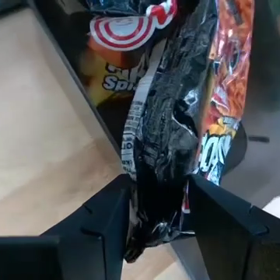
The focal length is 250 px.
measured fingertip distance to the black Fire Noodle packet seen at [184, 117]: 3 centimetres
